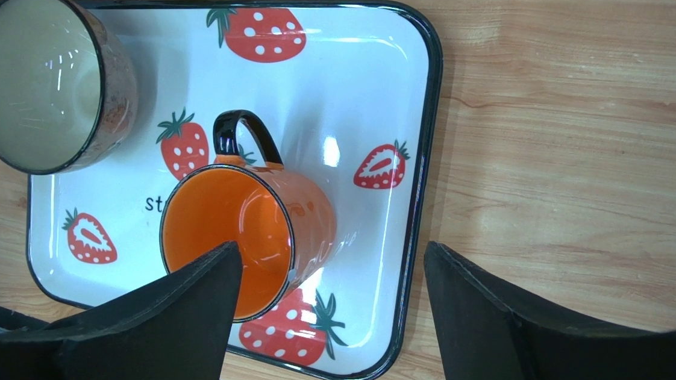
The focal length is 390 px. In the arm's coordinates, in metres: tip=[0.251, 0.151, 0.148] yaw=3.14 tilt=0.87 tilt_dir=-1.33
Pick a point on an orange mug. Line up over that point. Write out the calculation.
Orange mug: at (258, 207)
Spot straight below the gripper: (386, 221)
Error right in the image ~ -0.095 m
Error up in the image ~ 0.010 m
Image right, in the arm's axes = (cos(yaw), sin(yaw)) = (cos(3.14), sin(3.14)) = (-1.000, 0.002)
Image up, in the arm's axes = (-sin(yaw), cos(yaw)) = (-0.002, -1.000)
Move = error right * image right + error up * image up = -0.095 * (-1.000, 0.002) + 0.010 * (-0.002, -1.000) = (0.095, -0.010) m
New position = tip + move = (0.251, 0.151) + (0.095, -0.010) = (0.346, 0.141) m
Distance to move = sqrt(0.095**2 + (-0.010)**2) = 0.096 m
Lined up already (within 0.02 m)? 0.096 >= 0.02, so no
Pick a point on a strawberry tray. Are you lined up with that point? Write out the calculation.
Strawberry tray: at (328, 64)
Spot straight below the gripper: (386, 221)
Error right in the image ~ -0.040 m
Error up in the image ~ 0.112 m
Image right, in the arm's axes = (cos(yaw), sin(yaw)) = (cos(3.14), sin(3.14)) = (-1.000, 0.002)
Image up, in the arm's axes = (-sin(yaw), cos(yaw)) = (-0.002, -1.000)
Move = error right * image right + error up * image up = -0.040 * (-1.000, 0.002) + 0.112 * (-0.002, -1.000) = (0.040, -0.112) m
New position = tip + move = (0.251, 0.151) + (0.040, -0.112) = (0.291, 0.039) m
Distance to move = sqrt(0.040**2 + (-0.112)**2) = 0.119 m
Lined up (within 0.02 m)? 0.119 >= 0.02, so no
